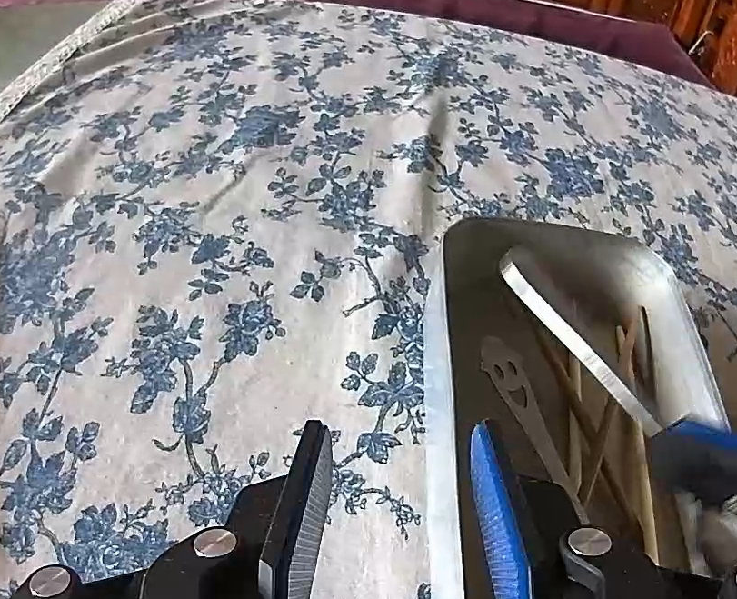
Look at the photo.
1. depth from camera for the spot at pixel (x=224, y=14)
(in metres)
0.516 metres, roughly.
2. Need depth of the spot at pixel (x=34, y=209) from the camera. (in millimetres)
Depth: 304 millimetres.
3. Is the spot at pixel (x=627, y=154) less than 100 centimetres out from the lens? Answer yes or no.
yes
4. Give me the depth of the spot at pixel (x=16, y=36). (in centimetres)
48.3 centimetres, roughly.
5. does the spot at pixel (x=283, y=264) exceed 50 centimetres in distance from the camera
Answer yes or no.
no
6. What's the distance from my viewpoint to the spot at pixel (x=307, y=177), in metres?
It's 0.350 metres away.
